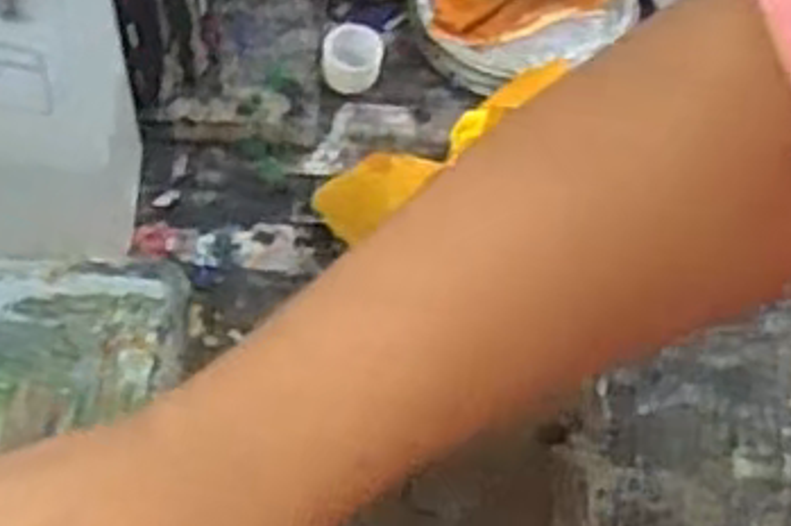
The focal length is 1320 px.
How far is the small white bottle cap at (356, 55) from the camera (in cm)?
61.9
